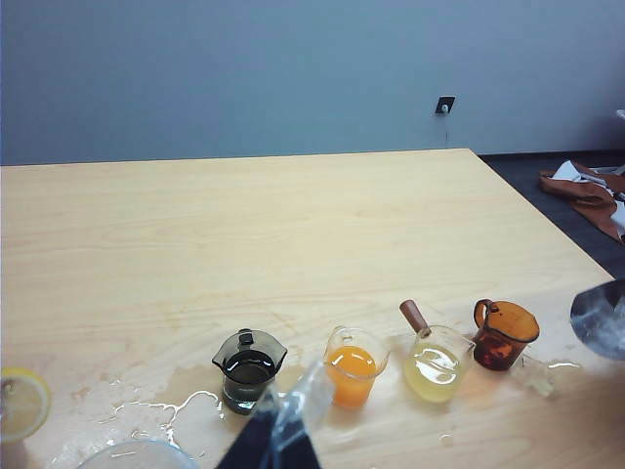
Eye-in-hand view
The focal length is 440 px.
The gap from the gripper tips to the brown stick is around 425 mm.
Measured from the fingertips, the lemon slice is 305 mm away.
